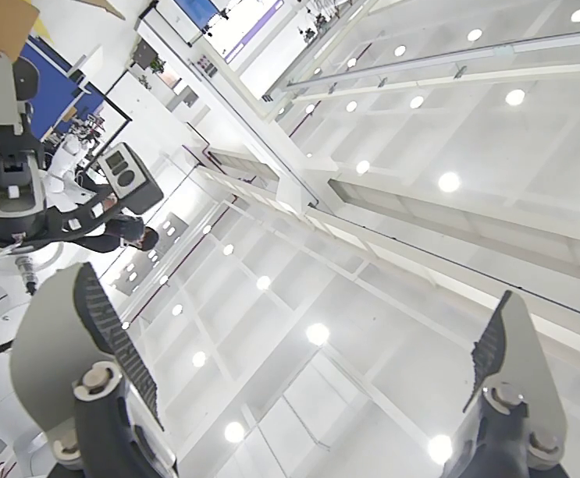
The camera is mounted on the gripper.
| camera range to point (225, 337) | 6772 millimeters |
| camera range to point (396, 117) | 6566 millimeters |
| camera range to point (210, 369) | 6560 millimeters |
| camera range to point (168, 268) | 8701 millimeters |
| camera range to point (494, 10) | 5725 millimeters |
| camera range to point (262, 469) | 4920 millimeters |
